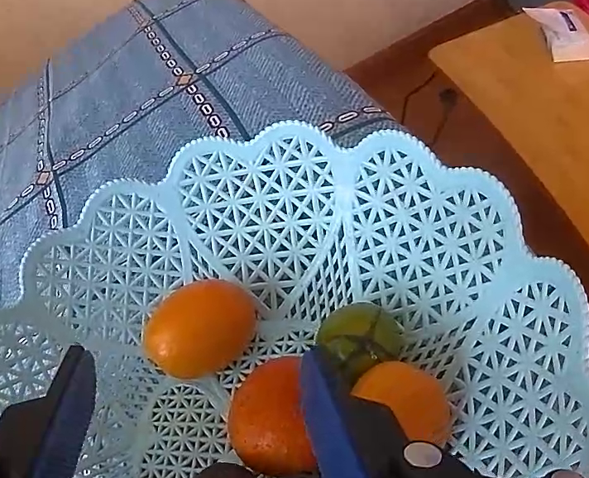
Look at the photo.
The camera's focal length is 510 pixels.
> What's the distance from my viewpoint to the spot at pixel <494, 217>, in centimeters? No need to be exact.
About 15 centimeters from the camera.
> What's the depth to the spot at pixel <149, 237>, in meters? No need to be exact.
About 0.21 meters from the camera.
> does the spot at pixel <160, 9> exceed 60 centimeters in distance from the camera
No
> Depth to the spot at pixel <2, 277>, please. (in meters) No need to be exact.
0.30 meters from the camera.
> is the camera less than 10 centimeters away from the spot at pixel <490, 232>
No
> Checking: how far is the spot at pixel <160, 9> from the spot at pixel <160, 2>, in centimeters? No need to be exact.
That's roughly 2 centimeters.
